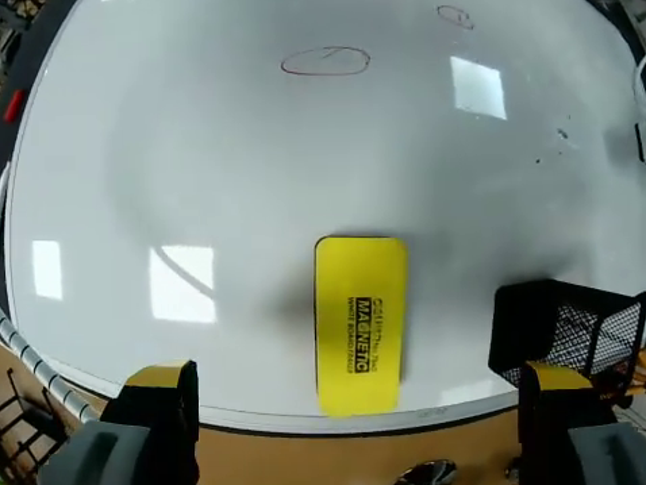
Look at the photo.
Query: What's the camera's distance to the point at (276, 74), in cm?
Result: 16.9
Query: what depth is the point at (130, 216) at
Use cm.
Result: 16.7
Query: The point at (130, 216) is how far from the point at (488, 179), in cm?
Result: 25.7
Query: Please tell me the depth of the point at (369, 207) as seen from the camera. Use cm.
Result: 17.5
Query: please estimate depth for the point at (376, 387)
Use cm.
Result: 15.3
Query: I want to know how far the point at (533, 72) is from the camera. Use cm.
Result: 17.7
